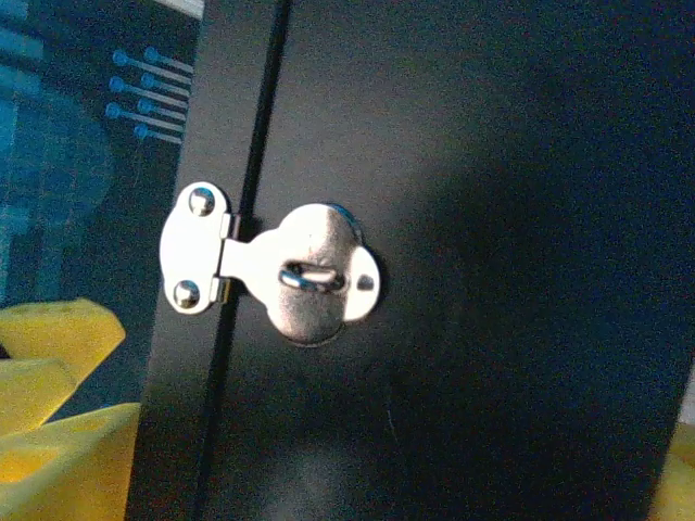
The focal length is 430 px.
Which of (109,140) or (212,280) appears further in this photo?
(109,140)

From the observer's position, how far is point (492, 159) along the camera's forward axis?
7.0 cm

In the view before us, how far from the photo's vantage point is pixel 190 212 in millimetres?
81

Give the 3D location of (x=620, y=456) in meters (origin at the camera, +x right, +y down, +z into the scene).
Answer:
(0.041, 0.029, 0.064)

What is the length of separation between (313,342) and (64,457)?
44mm

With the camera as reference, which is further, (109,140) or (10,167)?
(109,140)

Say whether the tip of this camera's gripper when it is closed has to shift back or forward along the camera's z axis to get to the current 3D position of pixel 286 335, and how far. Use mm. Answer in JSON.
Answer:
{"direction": "back", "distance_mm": 17}

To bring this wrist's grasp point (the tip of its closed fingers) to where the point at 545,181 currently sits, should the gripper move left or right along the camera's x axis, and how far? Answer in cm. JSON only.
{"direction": "right", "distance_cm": 3.0}

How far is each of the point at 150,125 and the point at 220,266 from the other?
64.8cm

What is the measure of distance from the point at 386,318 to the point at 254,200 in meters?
0.033

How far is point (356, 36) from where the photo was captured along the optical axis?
0.249ft

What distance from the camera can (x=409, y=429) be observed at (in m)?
0.073

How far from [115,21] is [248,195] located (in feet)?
2.198

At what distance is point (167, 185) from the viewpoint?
657 mm

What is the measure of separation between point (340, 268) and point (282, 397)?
2.8 centimetres

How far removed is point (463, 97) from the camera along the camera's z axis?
0.071 m

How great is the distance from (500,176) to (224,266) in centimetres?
5.1

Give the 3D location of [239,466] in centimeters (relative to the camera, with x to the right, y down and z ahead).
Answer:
(-2.1, 3.9, 8.3)

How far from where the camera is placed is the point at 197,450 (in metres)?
0.083

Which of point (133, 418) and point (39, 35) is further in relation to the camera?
point (39, 35)

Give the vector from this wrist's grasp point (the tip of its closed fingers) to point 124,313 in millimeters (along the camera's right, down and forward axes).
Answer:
(-346, 39, 556)

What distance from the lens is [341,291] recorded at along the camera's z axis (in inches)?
2.87

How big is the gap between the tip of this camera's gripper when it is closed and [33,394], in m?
0.136

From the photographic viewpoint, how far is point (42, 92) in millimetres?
549

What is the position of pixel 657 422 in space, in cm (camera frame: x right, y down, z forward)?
(4.6, 2.4, 6.3)
